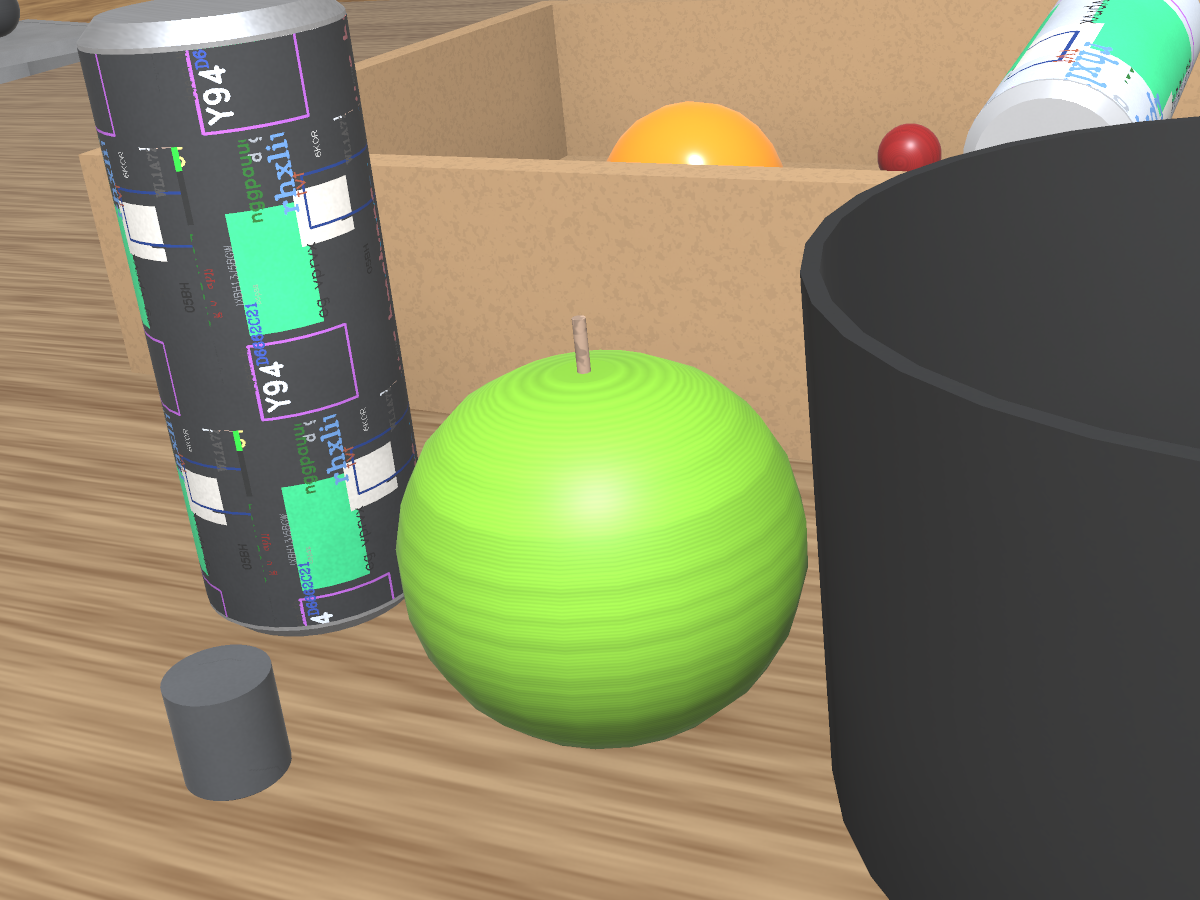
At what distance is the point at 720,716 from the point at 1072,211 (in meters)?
0.12

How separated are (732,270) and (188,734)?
0.588ft

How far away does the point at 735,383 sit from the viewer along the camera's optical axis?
382mm

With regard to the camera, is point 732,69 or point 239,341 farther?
point 732,69

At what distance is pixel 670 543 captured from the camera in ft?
0.78

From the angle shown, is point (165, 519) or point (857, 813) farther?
point (165, 519)

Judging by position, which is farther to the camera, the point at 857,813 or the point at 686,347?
the point at 686,347

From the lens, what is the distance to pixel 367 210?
299mm

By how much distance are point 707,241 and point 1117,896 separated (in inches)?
8.55

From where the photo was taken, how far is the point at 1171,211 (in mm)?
294

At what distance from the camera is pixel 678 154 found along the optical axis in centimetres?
46.7

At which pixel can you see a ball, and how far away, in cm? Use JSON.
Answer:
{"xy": [908, 148], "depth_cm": 58.5}

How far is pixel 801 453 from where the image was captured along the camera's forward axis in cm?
38.1

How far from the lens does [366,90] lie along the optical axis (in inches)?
22.30

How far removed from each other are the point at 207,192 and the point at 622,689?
124 mm

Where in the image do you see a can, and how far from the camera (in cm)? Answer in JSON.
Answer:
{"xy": [261, 297], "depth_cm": 28.6}

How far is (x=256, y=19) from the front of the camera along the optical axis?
0.885ft

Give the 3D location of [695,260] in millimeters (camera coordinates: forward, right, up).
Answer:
(372, 25, 49)

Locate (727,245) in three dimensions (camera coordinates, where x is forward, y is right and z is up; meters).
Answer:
(0.366, 0.032, 0.052)
